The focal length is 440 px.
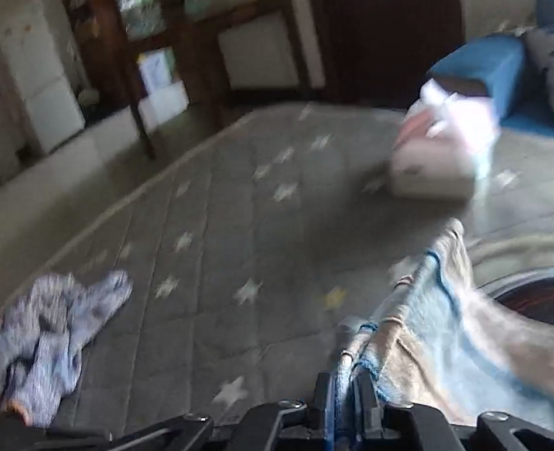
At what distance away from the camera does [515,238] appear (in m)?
0.330

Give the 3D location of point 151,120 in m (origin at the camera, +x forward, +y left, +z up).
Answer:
(3.698, 1.132, 0.950)

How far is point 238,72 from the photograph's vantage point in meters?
2.856

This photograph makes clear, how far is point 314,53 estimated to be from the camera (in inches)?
95.00

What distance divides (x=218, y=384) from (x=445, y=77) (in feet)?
3.654

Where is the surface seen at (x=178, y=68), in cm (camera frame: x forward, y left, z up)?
(305.3, 75.9, 118.1)

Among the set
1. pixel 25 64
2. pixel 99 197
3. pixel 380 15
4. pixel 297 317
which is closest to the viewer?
pixel 297 317

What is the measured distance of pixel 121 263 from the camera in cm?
46.3

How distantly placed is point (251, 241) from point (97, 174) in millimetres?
3045

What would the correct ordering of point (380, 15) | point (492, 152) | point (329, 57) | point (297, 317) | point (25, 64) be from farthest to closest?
point (25, 64) → point (329, 57) → point (380, 15) → point (492, 152) → point (297, 317)

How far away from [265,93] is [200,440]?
114.06 inches

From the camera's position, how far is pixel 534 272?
0.964ft

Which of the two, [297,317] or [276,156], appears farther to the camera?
[276,156]

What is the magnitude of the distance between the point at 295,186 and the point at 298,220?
0.232 feet

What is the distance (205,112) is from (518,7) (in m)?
2.352

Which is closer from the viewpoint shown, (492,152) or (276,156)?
(492,152)

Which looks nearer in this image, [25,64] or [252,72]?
[252,72]

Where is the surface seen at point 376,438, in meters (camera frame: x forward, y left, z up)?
(0.085, -0.021, -0.047)

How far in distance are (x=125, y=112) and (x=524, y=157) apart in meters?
4.250

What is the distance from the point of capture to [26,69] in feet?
11.081

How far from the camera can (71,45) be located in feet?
13.266

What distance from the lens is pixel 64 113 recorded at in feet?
12.533

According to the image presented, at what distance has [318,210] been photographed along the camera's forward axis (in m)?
0.440
